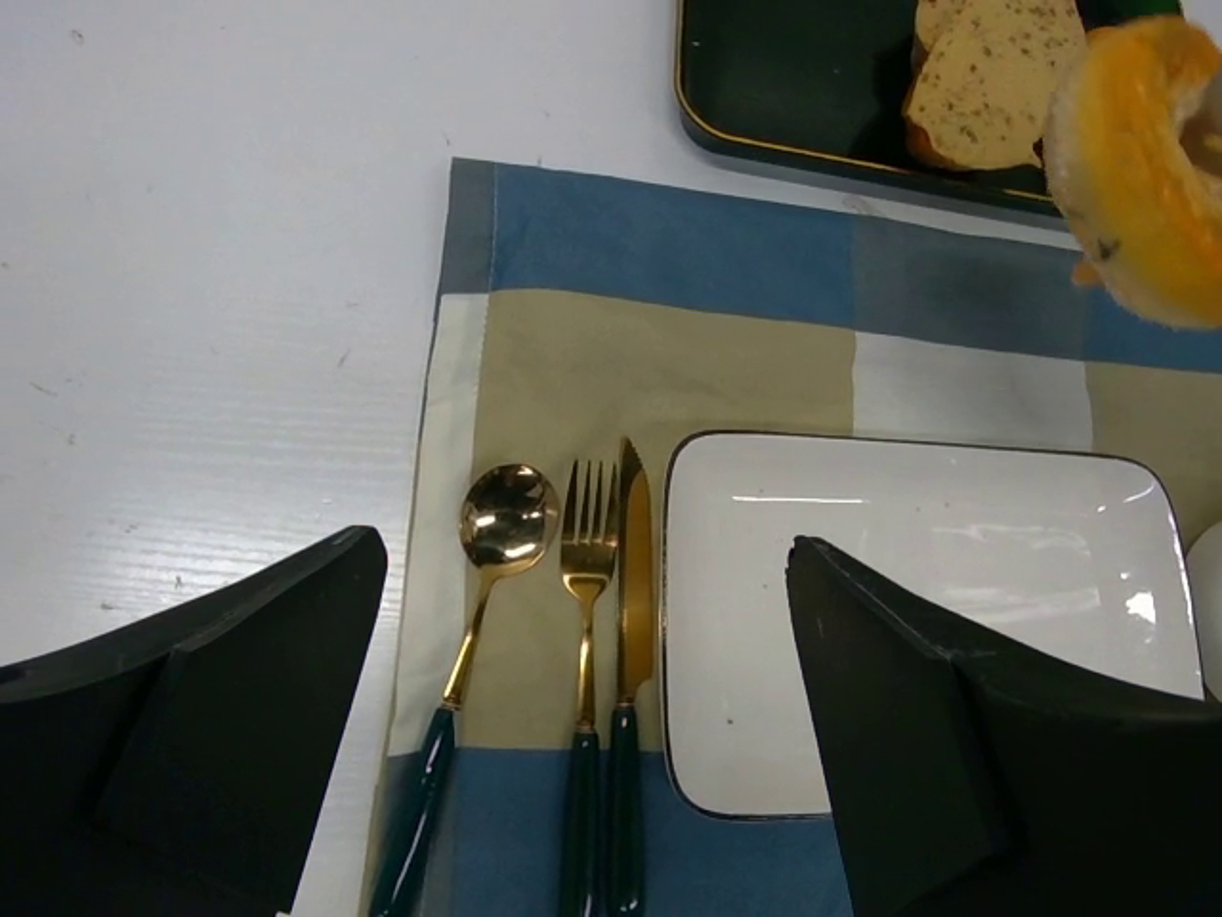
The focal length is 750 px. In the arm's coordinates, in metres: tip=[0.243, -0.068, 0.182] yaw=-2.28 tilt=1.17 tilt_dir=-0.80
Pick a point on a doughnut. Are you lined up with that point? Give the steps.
Doughnut: at (1138, 205)
Going straight down, the gripper lands at: (510, 617)
Error right in the image ≈ 0.164 m
Error up in the image ≈ 0.109 m
Image right, in the arm's axes = (cos(yaw), sin(yaw)) = (cos(-2.28), sin(-2.28)) = (-0.651, -0.759)
Image up, in the arm's axes = (-sin(yaw), cos(yaw)) = (0.759, -0.651)
Move = error right × image right + error up × image up = 0.164 × (-0.651, -0.759) + 0.109 × (0.759, -0.651) = (-0.024, -0.195) m
Goal = tip + move = (0.243, -0.068) + (-0.024, -0.195) = (0.219, -0.263) m
Length of the move = √((-0.024)² + (-0.195)²) = 0.196 m
Lined up (within 0.02 m)? 0.196 ≥ 0.02, so no
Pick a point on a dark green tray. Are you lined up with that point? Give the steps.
Dark green tray: at (795, 85)
Going straight down, the gripper lands at: (510, 617)
Error right in the image ≈ 0.135 m
Error up in the image ≈ 0.278 m
Image right, in the arm's axes = (cos(yaw), sin(yaw)) = (cos(-2.28), sin(-2.28)) = (-0.651, -0.759)
Image up, in the arm's axes = (-sin(yaw), cos(yaw)) = (0.759, -0.651)
Move = error right × image right + error up × image up = 0.135 × (-0.651, -0.759) + 0.278 × (0.759, -0.651) = (0.123, -0.283) m
Goal = tip + move = (0.243, -0.068) + (0.123, -0.283) = (0.366, -0.351) m
Length of the move = √(0.123² + (-0.283)²) = 0.309 m
Lined up (within 0.02 m)? 0.309 ≥ 0.02, so no
